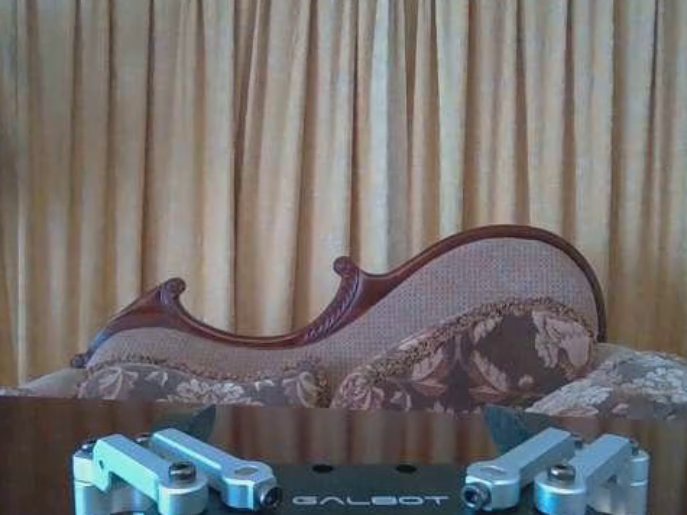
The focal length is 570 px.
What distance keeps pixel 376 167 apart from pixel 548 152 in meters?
0.692

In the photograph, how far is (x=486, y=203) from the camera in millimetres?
2330

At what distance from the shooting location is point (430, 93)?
7.611ft

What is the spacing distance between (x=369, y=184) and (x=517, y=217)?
0.611 m

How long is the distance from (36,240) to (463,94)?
1.872 metres

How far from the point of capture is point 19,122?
2.355 meters

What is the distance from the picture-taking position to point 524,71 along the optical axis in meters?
2.319

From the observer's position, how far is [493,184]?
2.324 m

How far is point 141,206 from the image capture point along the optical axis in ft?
7.692

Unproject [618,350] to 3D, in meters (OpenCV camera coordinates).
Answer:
(0.735, 0.251, 1.524)

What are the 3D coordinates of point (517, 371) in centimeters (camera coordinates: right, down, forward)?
(44.7, 29.4, 146.3)

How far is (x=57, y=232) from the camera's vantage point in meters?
2.356

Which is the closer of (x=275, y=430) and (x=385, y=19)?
(x=275, y=430)

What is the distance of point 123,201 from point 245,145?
56.3 cm

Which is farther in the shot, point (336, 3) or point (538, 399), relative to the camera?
point (336, 3)

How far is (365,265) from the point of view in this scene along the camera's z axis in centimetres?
228.4

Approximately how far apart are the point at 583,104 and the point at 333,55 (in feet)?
3.329

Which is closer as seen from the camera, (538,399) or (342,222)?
(538,399)

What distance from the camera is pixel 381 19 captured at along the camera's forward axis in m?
2.295

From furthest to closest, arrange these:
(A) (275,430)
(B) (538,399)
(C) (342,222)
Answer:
(C) (342,222), (B) (538,399), (A) (275,430)

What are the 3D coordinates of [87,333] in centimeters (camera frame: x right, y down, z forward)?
(-109.1, 32.4, 235.5)

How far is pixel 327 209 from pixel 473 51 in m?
0.859

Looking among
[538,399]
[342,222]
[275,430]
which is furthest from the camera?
[342,222]
